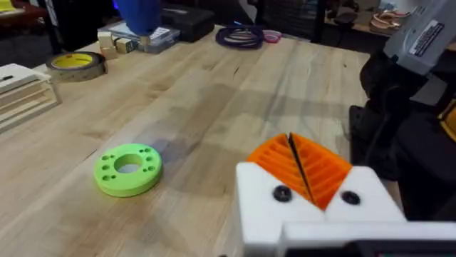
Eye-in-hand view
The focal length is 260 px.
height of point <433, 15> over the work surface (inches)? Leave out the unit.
8.7
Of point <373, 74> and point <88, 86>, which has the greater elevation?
point <373, 74>
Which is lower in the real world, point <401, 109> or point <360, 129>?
point <360, 129>
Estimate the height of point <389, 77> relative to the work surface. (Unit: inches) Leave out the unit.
5.4
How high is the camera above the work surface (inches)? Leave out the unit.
11.2
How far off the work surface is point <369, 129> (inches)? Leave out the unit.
1.7
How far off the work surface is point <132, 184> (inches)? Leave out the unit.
0.7
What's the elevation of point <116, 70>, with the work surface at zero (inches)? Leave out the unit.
0.0
